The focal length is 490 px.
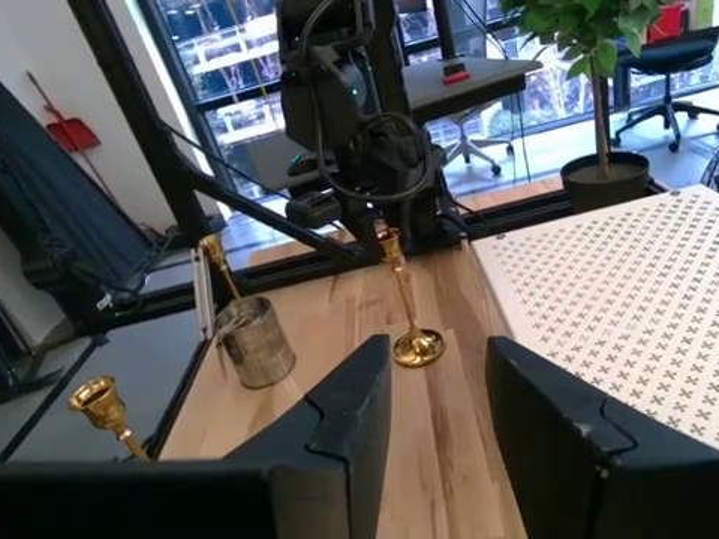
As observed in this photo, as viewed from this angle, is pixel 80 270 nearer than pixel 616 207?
No

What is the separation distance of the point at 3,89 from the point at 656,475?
374.0 cm

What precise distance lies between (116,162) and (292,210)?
3.84 meters

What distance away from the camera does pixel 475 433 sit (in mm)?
465

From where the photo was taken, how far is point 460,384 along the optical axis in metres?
0.53

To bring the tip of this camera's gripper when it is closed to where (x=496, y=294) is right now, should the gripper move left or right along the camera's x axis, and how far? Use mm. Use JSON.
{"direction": "right", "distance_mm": 92}

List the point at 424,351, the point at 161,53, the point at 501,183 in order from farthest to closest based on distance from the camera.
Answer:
the point at 161,53, the point at 501,183, the point at 424,351

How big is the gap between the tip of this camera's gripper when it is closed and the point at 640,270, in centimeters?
32.0

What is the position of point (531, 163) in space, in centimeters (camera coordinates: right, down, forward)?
(113.6, -69.8, 312.3)

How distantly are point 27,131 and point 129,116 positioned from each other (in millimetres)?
2871

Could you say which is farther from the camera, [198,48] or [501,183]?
[198,48]

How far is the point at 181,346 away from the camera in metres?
0.80

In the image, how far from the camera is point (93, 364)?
107.64 inches

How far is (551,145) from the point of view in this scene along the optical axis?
329.6cm

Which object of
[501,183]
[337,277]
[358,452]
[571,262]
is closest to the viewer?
[358,452]

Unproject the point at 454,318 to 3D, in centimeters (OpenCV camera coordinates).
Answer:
(12.7, 6.4, 63.6)

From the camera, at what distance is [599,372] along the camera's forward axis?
0.29 metres

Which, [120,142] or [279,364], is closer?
[279,364]

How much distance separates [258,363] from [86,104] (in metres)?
3.77

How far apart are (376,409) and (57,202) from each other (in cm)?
345.5

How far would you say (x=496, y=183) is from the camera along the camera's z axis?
3.08m

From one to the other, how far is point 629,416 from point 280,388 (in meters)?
0.58

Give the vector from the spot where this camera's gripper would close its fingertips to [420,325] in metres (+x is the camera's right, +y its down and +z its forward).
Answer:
(0.062, 0.056, 0.537)

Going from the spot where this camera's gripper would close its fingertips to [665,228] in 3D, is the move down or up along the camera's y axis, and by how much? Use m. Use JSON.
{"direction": "up", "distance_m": 0.054}

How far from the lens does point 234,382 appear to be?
2.158 ft

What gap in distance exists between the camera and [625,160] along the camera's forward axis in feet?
2.23

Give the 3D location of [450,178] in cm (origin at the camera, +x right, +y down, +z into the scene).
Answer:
(64.8, -64.2, 340.6)
